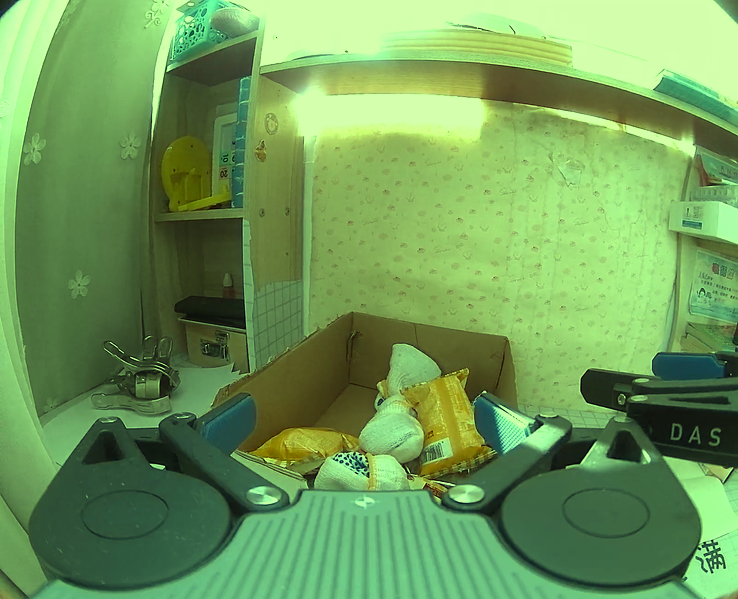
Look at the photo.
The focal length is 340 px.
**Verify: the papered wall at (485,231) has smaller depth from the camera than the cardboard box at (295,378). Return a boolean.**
False

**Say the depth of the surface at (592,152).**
34.3 cm.

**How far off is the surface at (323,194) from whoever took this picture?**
48.3 cm.

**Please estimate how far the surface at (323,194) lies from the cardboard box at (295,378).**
27.8 cm.

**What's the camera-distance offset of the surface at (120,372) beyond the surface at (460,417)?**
9.7 cm.

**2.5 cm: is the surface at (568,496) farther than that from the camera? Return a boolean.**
True

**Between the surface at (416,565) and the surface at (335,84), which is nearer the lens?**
The surface at (416,565).

